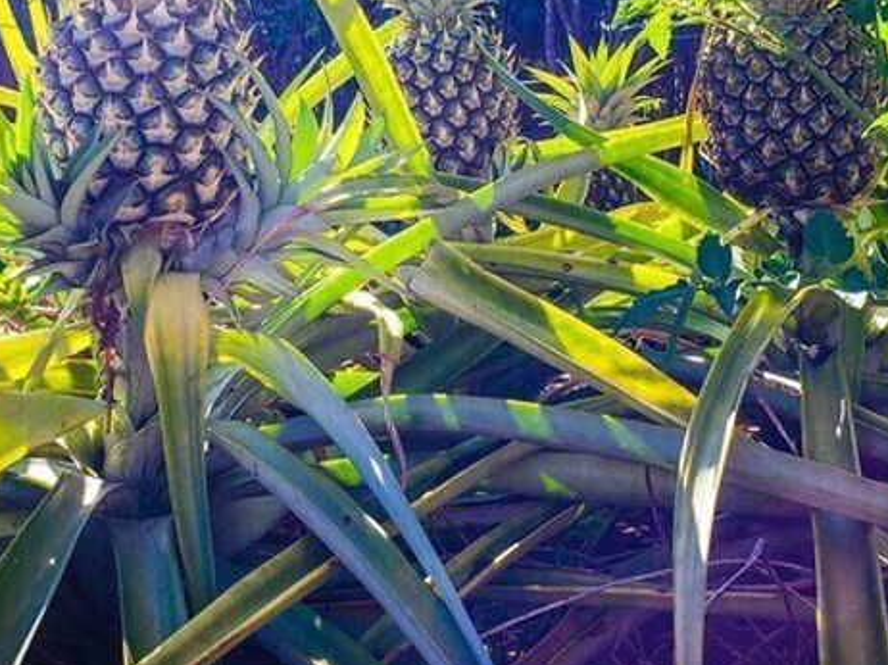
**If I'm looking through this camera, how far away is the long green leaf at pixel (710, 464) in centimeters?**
84

